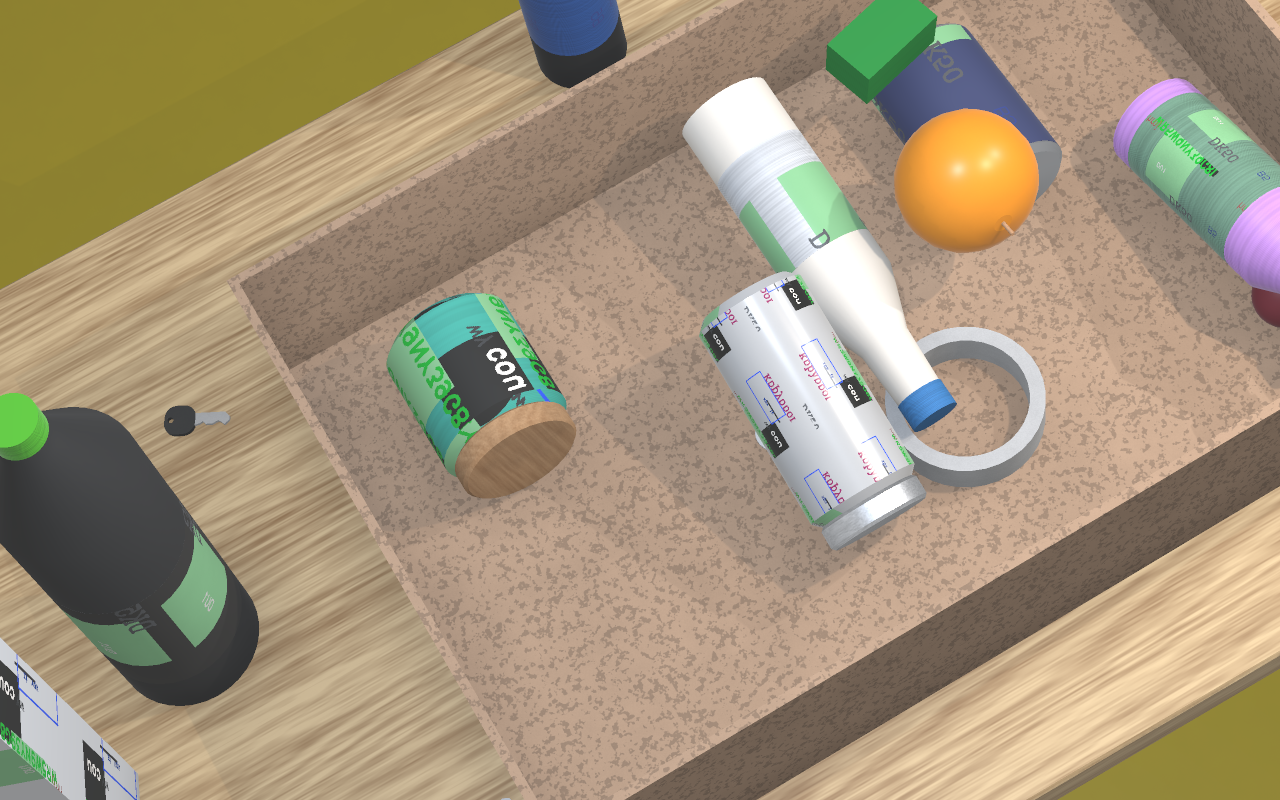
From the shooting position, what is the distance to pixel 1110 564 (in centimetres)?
148.9

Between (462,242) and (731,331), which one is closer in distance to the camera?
(731,331)

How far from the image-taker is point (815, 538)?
1557mm

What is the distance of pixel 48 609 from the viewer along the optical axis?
1.61 m

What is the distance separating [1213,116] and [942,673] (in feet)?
1.21

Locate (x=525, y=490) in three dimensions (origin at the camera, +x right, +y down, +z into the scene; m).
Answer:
(-0.069, 0.055, 1.596)

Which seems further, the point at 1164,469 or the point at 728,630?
the point at 728,630

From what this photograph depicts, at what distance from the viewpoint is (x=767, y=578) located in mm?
1550

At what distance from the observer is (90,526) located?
1354mm

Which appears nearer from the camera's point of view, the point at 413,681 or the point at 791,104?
the point at 413,681

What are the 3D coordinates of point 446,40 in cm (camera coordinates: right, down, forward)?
(-18.8, -35.0, 256.1)

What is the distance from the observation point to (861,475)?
148.9 cm

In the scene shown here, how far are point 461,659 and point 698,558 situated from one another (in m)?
0.15

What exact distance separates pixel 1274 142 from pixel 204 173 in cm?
122.6

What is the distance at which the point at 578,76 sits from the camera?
1.70 meters

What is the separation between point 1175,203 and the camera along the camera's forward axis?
5.096ft

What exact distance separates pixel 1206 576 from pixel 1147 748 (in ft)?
2.24
